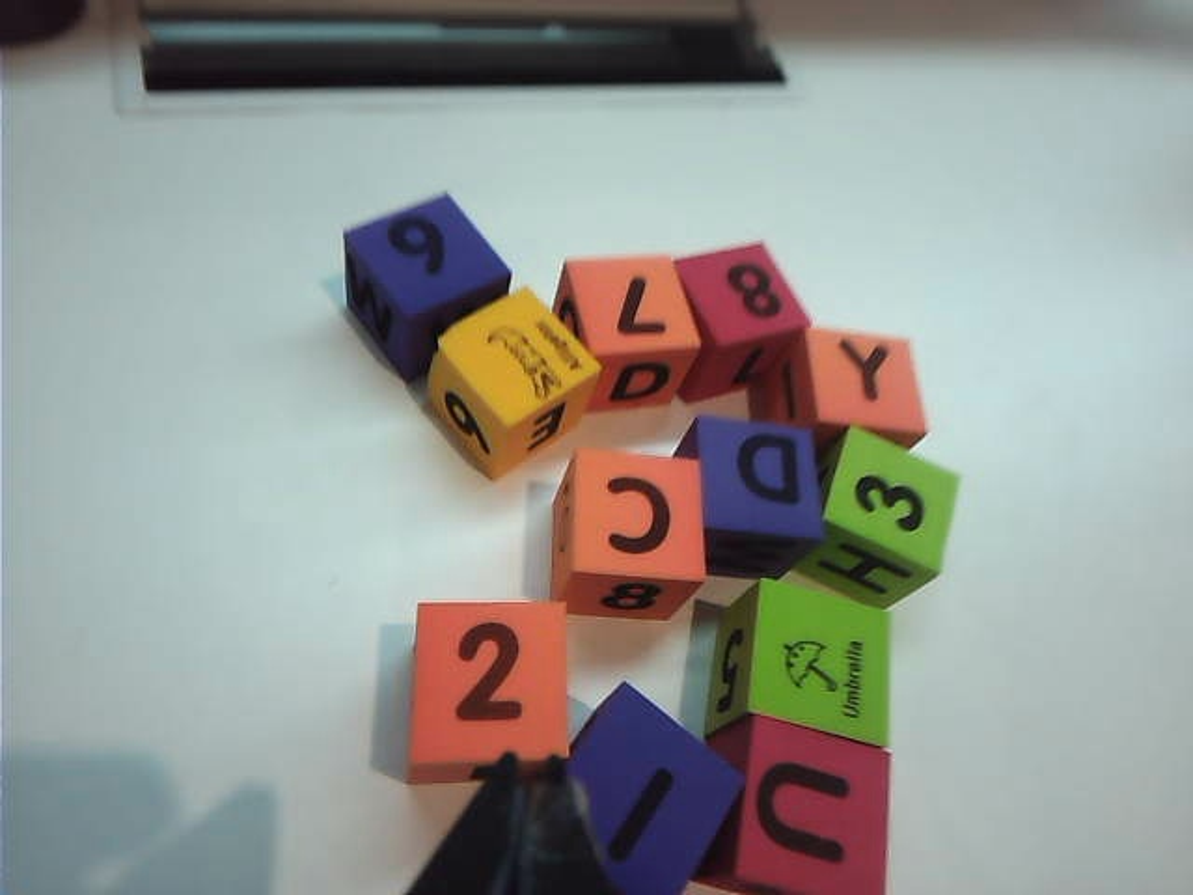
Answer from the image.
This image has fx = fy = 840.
[request] The orange block at pixel (491,660) — how wide is it in reality? Reply in plain English.
[reply] Roughly 4.8 cm.
[request] checking depth order, the orange cube at pixel (839,381) or the orange block at pixel (491,660) nearer the camera? Reply in plain English.
[reply] The orange block.
[request] Planning a pinch grasp: is the lime green block at pixel (802,657) narrower than the 14 cm finger gap?
[reply] yep
